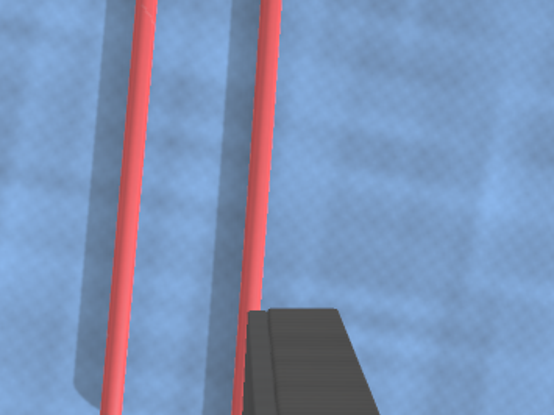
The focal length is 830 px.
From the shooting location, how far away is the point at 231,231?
119mm

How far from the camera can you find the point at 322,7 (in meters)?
0.123

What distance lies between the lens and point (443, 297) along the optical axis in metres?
0.126

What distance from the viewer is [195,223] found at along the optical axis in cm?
11.8

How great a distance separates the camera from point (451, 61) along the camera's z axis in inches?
4.99

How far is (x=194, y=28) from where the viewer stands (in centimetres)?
11.9

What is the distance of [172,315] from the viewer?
117 mm

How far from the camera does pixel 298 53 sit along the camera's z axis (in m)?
0.122

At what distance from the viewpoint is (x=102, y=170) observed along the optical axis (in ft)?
0.379
